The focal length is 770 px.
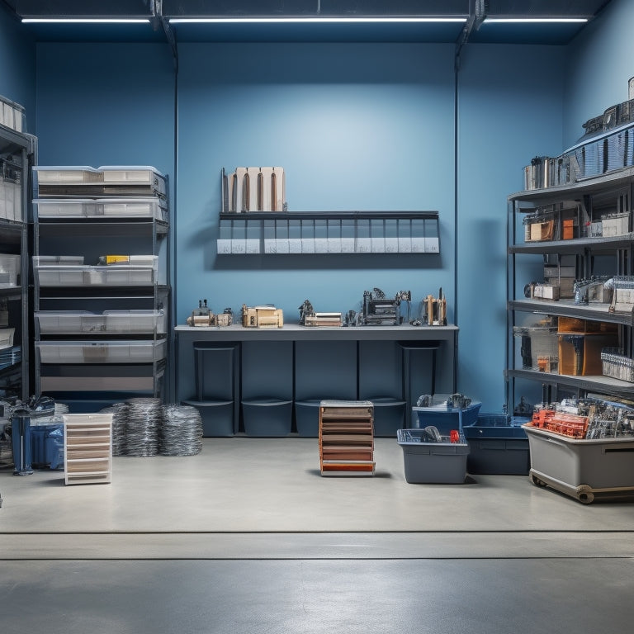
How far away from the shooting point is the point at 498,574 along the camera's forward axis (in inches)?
151

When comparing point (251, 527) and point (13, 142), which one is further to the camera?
point (13, 142)

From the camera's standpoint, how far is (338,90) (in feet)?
25.2

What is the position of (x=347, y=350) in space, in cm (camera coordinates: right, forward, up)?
(30, 777, -34)

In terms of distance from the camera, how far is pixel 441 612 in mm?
3408

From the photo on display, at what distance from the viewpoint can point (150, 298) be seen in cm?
757

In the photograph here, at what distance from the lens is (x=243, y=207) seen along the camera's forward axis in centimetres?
748

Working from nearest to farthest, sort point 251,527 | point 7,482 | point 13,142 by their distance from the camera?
point 251,527 → point 7,482 → point 13,142

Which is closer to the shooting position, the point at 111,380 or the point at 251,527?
the point at 251,527

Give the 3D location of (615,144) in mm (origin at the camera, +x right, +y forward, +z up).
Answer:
(2196, 5660, 1273)

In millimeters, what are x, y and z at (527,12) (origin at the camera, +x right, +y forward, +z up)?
(1818, 6629, 2622)

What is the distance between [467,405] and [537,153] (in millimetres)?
2946

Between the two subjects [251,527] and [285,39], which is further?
[285,39]

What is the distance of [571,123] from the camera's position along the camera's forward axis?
24.6 feet

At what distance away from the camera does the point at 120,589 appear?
3672 mm

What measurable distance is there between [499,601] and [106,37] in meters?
6.35

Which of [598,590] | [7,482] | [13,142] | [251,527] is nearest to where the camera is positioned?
[598,590]

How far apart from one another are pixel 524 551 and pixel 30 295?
17.7 ft

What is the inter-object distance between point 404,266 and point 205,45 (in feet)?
9.71

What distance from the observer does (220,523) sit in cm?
464

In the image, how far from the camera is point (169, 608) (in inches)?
136

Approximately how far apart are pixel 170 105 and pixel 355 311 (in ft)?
9.10

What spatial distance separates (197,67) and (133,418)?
3.55 metres
